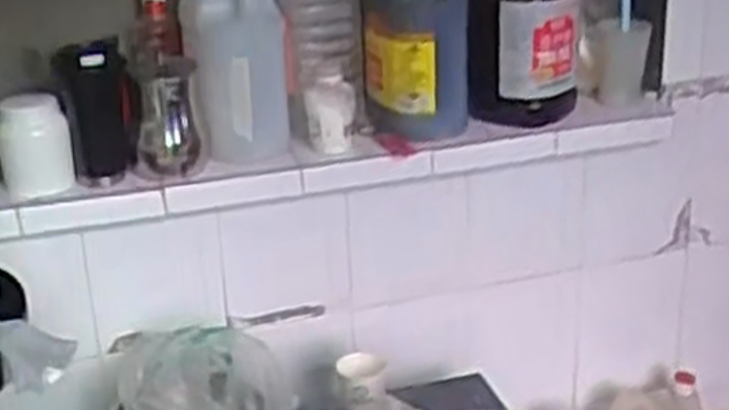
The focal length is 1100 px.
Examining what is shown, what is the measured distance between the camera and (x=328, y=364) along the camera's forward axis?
1781 mm

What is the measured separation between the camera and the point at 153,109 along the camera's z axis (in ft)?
4.943

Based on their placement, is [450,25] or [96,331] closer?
[450,25]

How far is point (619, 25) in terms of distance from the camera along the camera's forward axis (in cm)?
172.2

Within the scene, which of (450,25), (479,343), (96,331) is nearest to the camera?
(450,25)

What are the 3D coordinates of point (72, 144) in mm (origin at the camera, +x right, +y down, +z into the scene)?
(-407, -84, 1504)

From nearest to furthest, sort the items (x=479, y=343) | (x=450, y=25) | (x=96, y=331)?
(x=450, y=25) → (x=96, y=331) → (x=479, y=343)

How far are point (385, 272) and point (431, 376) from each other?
0.763 feet

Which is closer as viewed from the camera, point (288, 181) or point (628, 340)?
point (288, 181)

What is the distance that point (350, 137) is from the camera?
1572 millimetres

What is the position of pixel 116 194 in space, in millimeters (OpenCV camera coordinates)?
(-355, -16, 1551)

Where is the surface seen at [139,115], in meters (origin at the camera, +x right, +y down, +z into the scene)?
(-0.313, -0.124, 1.510)

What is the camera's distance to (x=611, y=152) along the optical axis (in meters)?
1.756

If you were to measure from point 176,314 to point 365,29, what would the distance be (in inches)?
20.60

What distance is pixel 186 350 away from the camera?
5.113 ft

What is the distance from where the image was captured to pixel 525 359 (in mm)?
1873

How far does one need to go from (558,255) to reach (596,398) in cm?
30.3

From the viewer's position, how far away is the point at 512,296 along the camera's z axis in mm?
1814

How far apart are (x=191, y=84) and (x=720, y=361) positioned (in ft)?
3.515

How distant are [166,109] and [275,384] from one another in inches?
16.90

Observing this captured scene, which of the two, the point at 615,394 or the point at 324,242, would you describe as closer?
the point at 324,242

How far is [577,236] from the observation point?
180.4 centimetres

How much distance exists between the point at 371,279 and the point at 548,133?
1.148 ft
